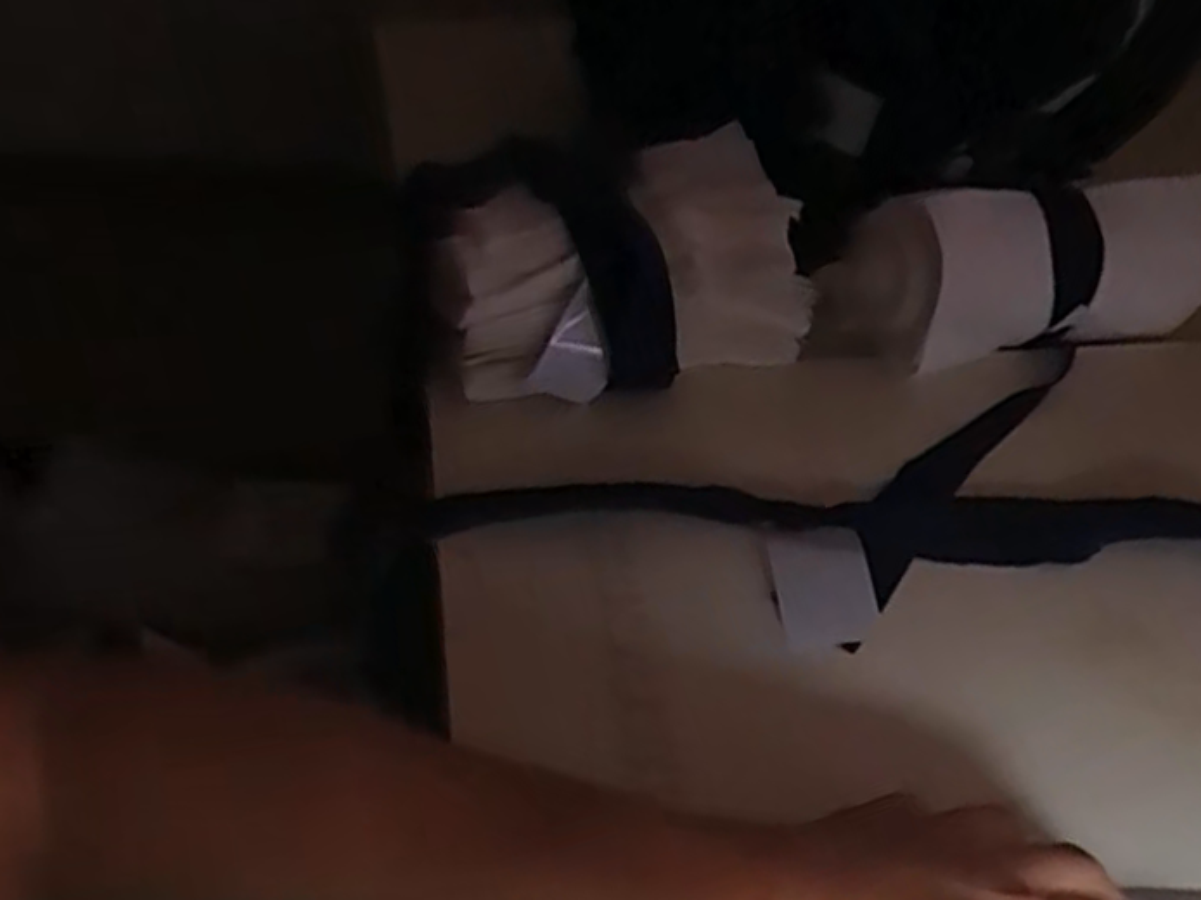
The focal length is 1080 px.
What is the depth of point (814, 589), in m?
0.471
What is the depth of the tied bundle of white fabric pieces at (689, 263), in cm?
56.7
